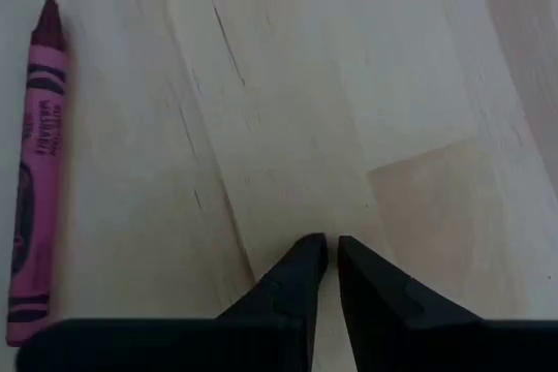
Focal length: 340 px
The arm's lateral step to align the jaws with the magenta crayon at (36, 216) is 3.1 inches left.
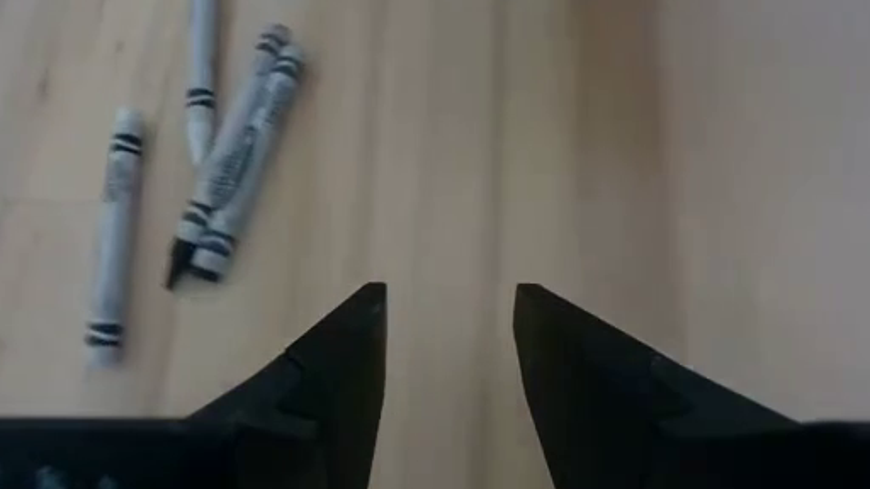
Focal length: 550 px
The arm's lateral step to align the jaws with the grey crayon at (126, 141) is 4.0 inches left.
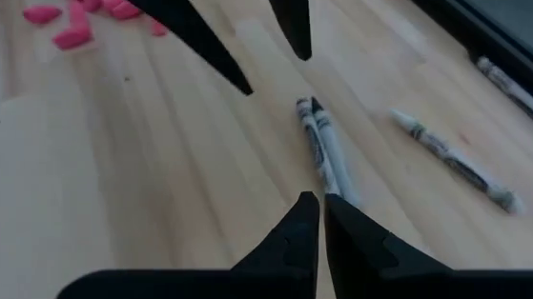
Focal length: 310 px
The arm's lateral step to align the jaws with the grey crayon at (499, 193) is 4.1 inches right.
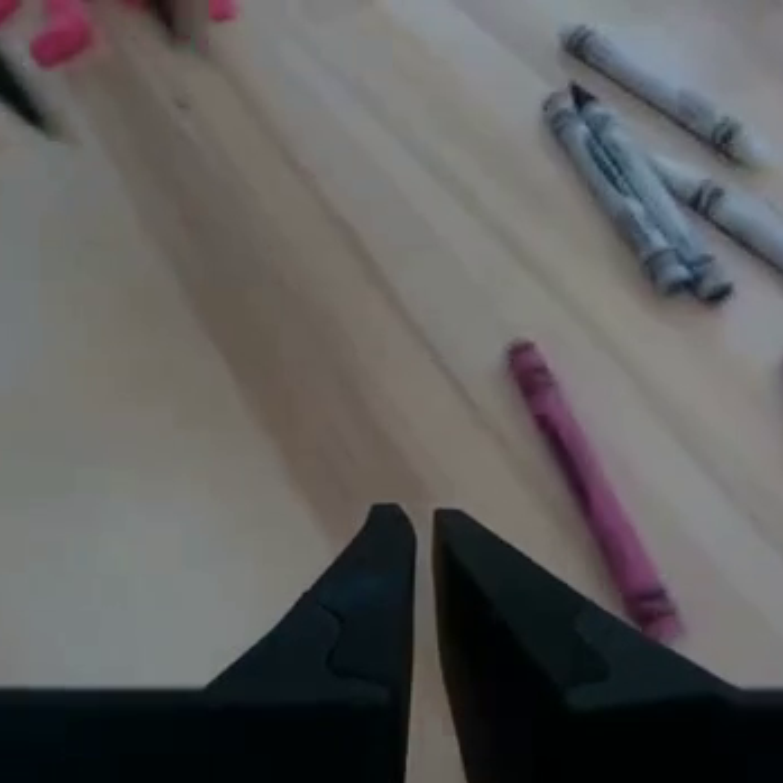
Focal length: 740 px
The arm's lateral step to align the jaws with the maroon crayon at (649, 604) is 2.1 inches right.
